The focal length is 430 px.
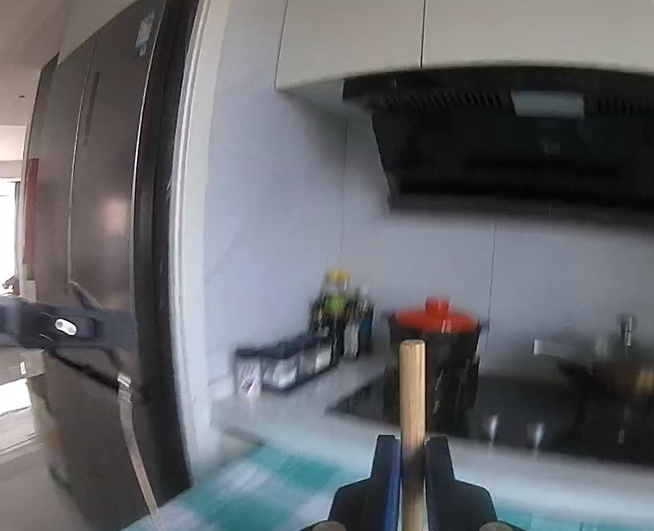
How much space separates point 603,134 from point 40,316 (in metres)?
1.031

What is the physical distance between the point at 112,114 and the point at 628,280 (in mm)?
1439

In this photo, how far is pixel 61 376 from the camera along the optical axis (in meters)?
1.297

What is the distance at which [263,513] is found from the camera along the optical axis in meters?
0.594

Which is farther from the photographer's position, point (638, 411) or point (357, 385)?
point (357, 385)

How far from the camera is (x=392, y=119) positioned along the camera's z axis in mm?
1045

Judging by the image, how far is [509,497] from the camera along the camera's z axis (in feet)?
1.859

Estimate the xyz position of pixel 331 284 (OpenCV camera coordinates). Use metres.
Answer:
(0.013, 0.055, 1.293)

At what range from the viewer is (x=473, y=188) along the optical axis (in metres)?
1.068

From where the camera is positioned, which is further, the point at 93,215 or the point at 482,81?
the point at 93,215

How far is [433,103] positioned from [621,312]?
28.57 inches

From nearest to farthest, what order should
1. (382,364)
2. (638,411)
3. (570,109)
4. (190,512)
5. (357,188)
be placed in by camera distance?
(190,512)
(638,411)
(570,109)
(382,364)
(357,188)

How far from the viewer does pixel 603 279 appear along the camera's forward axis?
0.971 metres

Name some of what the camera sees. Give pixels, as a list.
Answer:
- wooden chopstick (411, 395)

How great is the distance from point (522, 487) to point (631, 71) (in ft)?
2.584

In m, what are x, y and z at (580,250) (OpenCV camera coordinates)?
(0.664, -0.059, 1.006)

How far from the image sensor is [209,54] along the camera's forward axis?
828mm

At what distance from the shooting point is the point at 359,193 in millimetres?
1347
